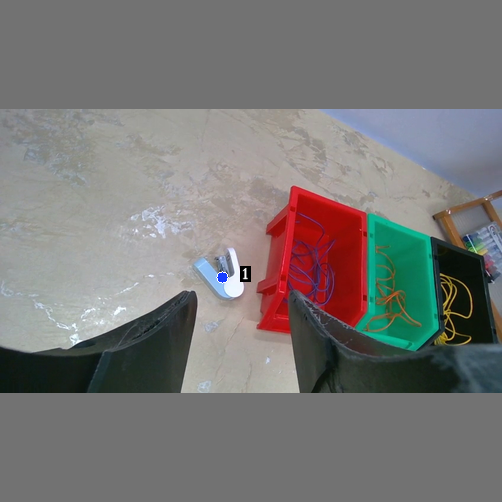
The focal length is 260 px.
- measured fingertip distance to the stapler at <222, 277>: 17.6 cm
